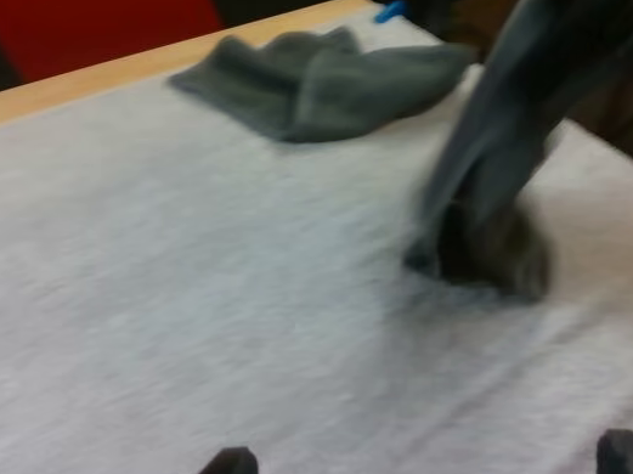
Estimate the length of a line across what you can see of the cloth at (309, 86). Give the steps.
Real size ≈ 24.5 cm
Endpoints: (198, 95), (462, 75)
Size in the image = sqrt((462 - 198)^2 + (95 - 75)^2) = 265 px
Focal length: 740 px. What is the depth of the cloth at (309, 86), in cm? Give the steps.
Distance = focal length * real size / size in the image = 740 * 24.5 / 265 = 68.4 cm
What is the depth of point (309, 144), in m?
0.646
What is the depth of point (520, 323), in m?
0.523
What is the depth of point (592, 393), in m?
0.488
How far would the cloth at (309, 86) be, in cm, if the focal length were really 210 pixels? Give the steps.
Distance = focal length * real size / size in the image = 210 * 24.5 / 265 = 19.4 cm
